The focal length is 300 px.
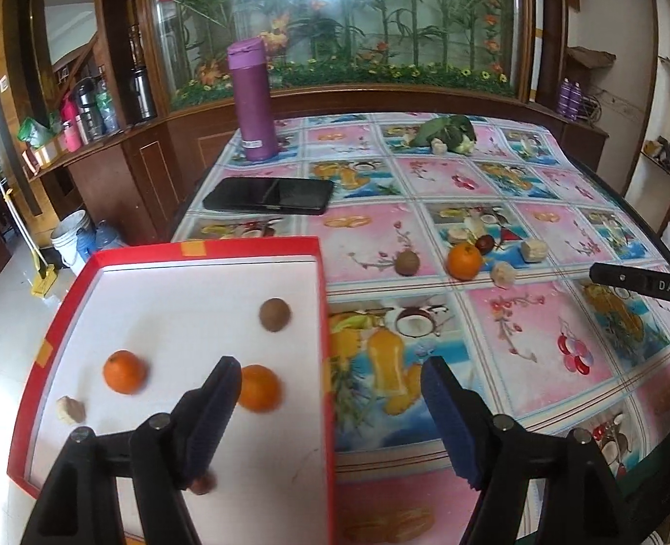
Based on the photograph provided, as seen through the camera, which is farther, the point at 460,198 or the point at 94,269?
the point at 460,198

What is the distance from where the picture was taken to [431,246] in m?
0.310

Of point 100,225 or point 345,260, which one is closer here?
point 345,260

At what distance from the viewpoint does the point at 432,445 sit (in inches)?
6.50

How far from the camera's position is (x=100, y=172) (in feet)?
3.625

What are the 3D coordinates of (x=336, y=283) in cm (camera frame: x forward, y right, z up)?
(27.5, 0.1, -1.0)

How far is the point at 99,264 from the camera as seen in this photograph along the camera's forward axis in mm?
268

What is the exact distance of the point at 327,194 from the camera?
37.7 centimetres

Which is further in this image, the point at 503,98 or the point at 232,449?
the point at 503,98

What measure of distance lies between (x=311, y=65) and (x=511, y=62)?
40.67 inches

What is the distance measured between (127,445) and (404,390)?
7.02 inches

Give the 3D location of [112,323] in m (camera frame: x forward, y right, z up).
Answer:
(0.226, -0.212, -0.047)

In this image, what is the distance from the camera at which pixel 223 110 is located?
1.152 m

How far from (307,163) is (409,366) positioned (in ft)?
1.229

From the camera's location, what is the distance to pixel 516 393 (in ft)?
0.601

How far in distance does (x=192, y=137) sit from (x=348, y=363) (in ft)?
4.662

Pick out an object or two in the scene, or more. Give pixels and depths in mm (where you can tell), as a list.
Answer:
- pale chunk (71,410)
- small dark fruit (203,483)
- brown kiwi (275,315): 223 mm
- red tray (325,336): 200 mm

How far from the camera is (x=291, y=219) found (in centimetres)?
35.6
